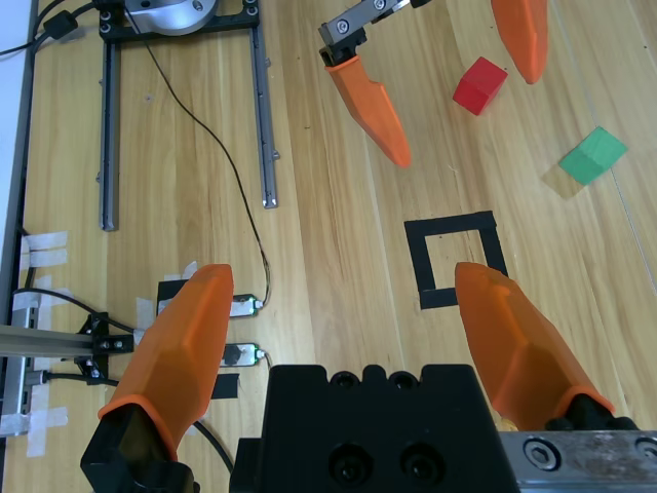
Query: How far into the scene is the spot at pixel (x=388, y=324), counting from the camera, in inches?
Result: It's 17.0 inches away.
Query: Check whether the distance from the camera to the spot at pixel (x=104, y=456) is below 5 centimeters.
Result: No
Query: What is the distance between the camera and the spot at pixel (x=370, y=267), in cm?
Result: Looks like 44.8 centimeters.
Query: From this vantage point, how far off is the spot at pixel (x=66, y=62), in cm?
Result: I'd estimate 53.0 centimeters.
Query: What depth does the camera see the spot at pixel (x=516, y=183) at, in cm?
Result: Roughly 47.1 centimeters.
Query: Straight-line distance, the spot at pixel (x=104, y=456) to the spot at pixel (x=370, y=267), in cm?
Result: ~38.6 centimeters
